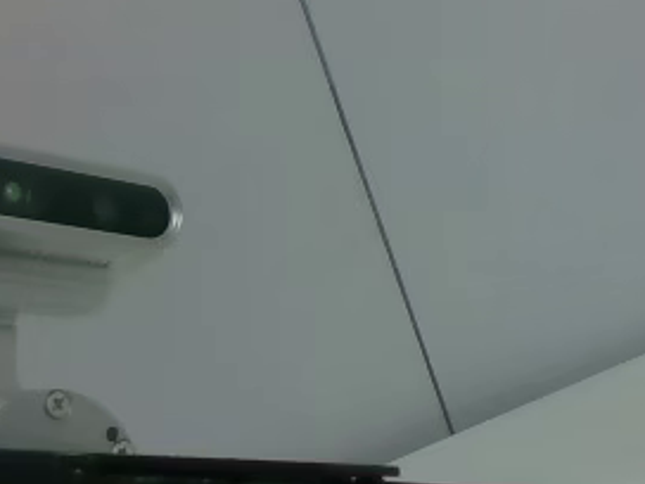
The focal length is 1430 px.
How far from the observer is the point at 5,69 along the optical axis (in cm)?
79.4

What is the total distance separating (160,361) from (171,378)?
0.041ft

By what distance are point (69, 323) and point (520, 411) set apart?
277 mm

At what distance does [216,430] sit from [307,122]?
0.633 ft

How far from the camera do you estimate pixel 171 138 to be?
824mm

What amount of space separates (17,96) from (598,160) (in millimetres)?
351

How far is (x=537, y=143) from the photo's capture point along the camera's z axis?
2.879 ft

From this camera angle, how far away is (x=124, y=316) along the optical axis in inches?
32.93

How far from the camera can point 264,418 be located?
2.849 feet

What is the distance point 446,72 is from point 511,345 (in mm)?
176

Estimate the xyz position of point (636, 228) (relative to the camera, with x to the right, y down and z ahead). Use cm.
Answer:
(19.7, -0.8, 90.4)

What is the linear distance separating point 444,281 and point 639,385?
13.2 centimetres

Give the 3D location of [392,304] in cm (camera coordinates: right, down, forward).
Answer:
(4.3, 3.8, 87.5)

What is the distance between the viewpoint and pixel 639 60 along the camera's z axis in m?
0.883

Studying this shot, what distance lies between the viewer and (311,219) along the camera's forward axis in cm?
85.3

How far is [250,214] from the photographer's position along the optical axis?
0.843 meters

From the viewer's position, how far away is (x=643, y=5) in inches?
34.50

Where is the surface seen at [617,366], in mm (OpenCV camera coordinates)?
(189, 80, 915)
